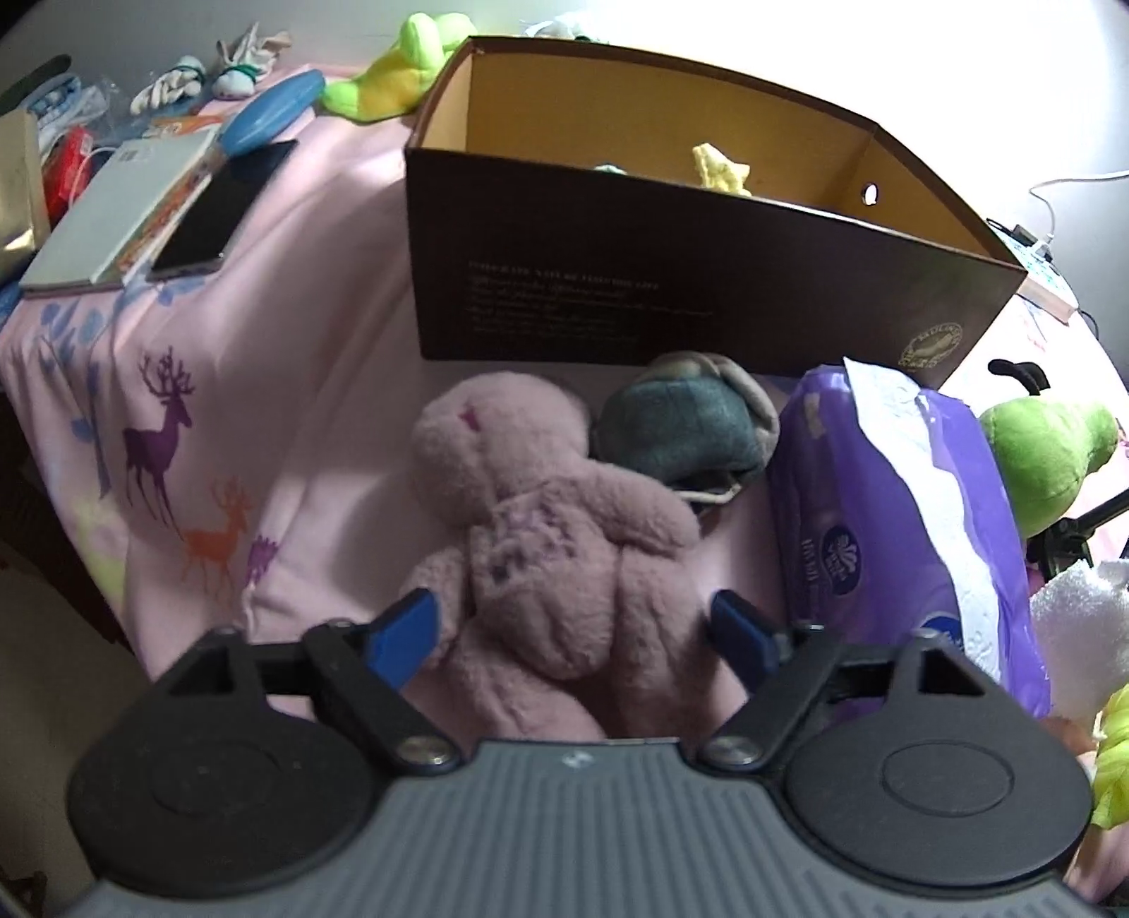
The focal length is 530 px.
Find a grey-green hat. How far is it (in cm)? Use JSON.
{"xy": [689, 434], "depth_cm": 18.2}
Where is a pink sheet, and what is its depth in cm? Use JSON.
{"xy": [296, 297], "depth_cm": 27.2}
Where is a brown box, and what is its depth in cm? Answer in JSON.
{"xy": [635, 283], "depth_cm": 20.2}
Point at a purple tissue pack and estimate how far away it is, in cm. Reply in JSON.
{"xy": [890, 509], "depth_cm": 15.1}
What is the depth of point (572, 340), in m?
0.236
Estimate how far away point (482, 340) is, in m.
0.235
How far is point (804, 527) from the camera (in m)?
0.195
